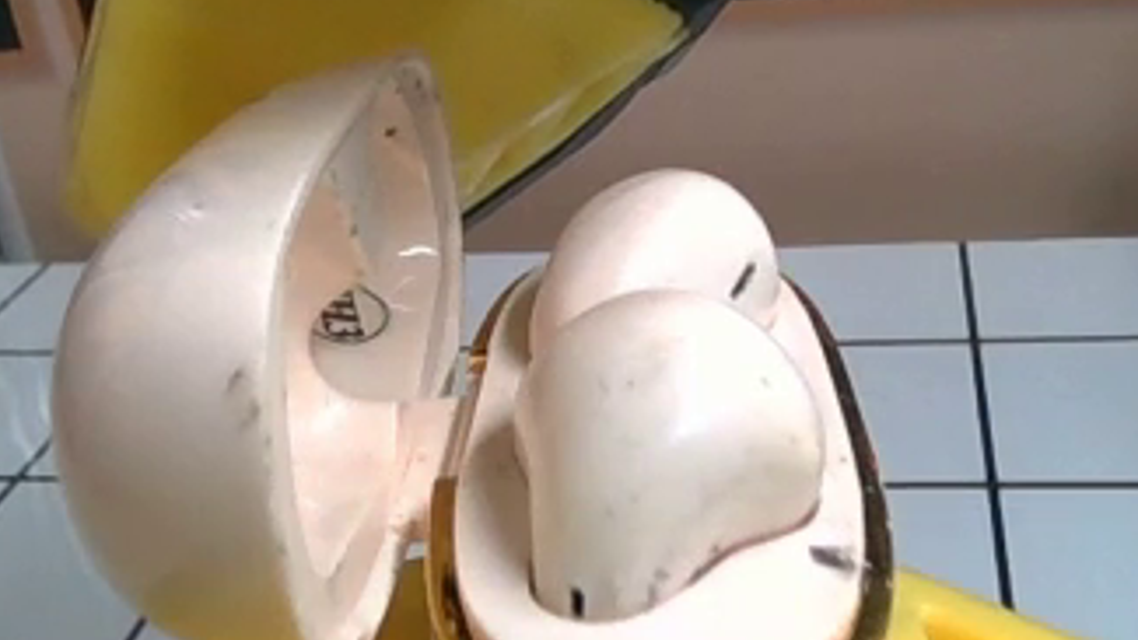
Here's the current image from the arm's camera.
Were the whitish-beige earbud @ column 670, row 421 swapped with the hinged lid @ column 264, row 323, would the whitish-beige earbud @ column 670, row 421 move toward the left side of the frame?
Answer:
yes
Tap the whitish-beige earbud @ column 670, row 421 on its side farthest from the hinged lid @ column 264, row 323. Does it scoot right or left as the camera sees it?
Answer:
left
